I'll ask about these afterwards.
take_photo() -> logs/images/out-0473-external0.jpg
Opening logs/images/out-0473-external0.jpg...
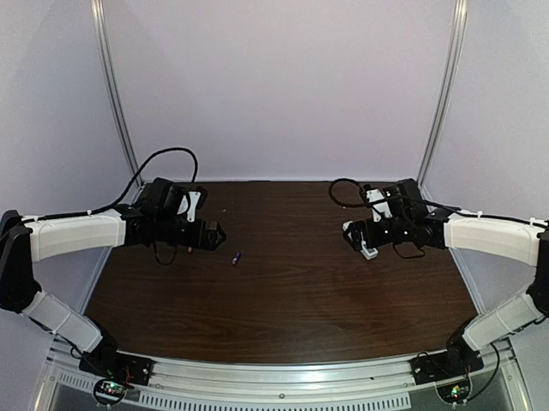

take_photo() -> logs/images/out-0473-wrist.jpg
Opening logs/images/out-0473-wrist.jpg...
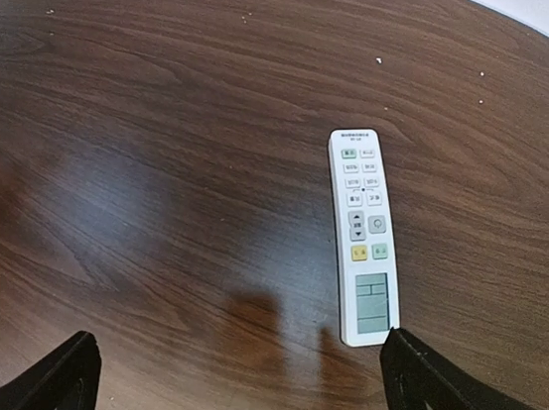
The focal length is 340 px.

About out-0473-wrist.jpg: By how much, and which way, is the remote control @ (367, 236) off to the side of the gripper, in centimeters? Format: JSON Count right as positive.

{"right_cm": 8.2}

